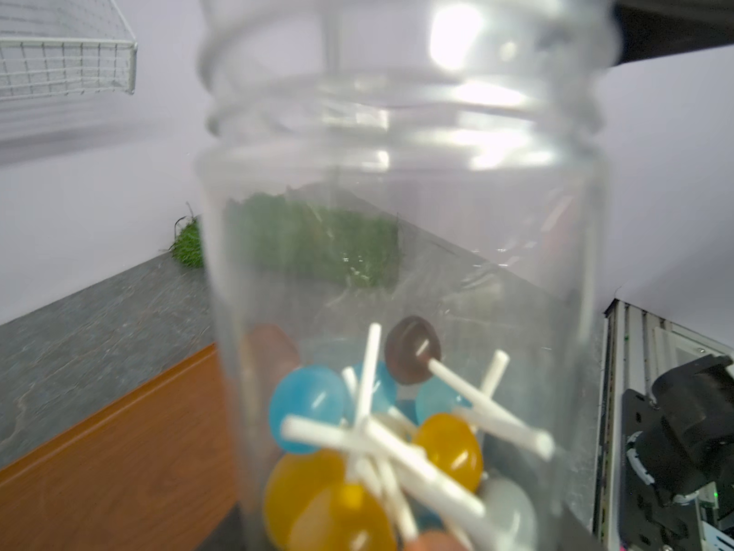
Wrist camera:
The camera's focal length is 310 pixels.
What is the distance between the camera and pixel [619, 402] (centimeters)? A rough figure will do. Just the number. 40
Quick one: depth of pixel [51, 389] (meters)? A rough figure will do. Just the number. 0.38
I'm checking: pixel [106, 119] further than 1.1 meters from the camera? No
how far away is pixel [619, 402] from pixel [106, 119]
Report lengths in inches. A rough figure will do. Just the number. 32
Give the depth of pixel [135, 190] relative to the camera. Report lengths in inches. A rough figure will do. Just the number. 21
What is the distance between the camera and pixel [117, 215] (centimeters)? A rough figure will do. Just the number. 52
